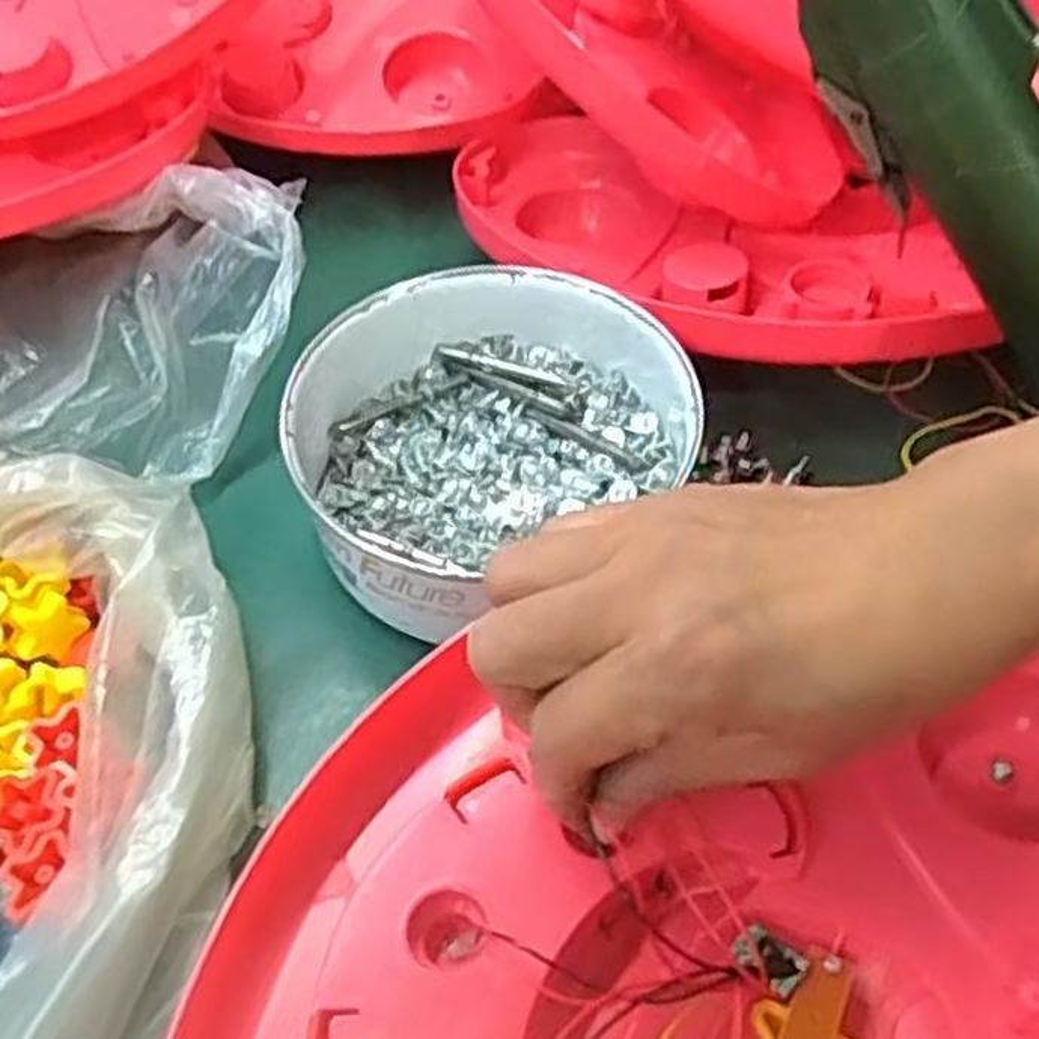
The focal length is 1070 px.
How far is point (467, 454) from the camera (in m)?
0.372
